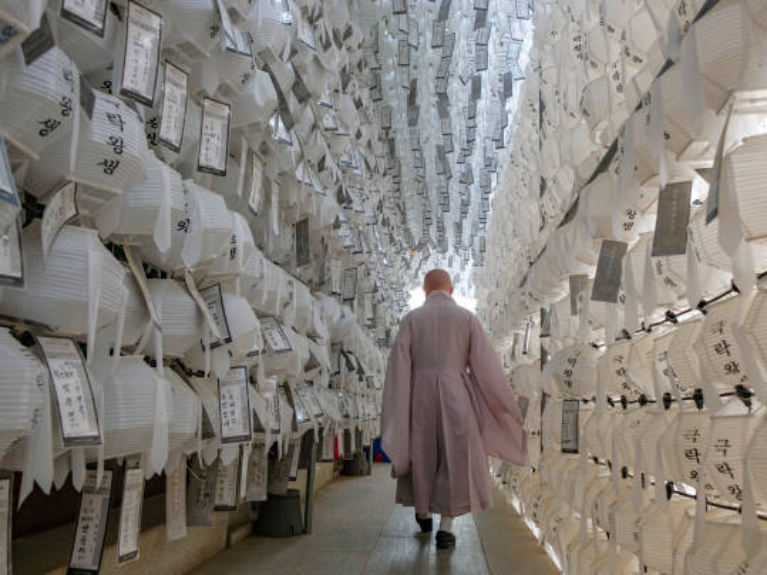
Question: Estimate the distance between the camera and pixel (746,194).
Answer: 238 cm

Question: How far are the hanging name tag at (717,172) and the white name tag at (71,392) from each other?
Answer: 154 cm

Question: Find the distance between the hanging name tag at (717,172) and the camera.
Answer: 242 cm

Question: Could you estimate how far the white name tag at (71,392) is from the camera?
Answer: 255 cm

